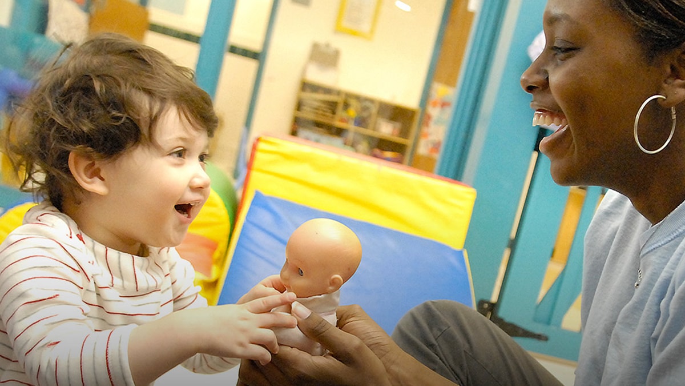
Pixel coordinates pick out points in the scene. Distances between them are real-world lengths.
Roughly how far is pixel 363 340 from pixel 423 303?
0.61ft

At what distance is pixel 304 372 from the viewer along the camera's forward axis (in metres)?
0.56

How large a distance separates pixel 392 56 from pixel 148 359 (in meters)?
1.39

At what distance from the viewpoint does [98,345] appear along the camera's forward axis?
48 cm

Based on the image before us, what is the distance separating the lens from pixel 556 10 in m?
0.64

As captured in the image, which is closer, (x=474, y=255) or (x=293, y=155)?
(x=293, y=155)

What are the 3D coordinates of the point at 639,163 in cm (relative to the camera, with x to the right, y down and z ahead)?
(35, -3, 65)

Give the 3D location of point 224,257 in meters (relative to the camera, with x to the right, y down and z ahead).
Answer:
(-0.24, 0.13, 1.13)

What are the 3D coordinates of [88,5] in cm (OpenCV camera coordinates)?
(-55, -40, 120)

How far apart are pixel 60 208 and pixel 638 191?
26.5 inches

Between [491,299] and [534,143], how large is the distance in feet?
1.47

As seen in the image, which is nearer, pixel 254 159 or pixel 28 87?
pixel 28 87

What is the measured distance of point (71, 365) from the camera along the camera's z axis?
0.47 metres

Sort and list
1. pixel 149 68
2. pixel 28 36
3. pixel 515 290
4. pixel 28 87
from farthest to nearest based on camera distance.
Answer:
pixel 515 290 → pixel 28 36 → pixel 28 87 → pixel 149 68

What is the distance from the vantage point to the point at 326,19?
1621 mm

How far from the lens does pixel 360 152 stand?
1.78 metres

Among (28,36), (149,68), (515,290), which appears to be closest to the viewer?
(149,68)

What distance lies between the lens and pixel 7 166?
3.15 feet

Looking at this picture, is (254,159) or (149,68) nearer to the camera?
(149,68)

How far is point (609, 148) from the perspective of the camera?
0.65 meters

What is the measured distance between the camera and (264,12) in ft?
5.20

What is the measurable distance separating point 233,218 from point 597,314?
2.60ft

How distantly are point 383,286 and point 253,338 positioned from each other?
587mm
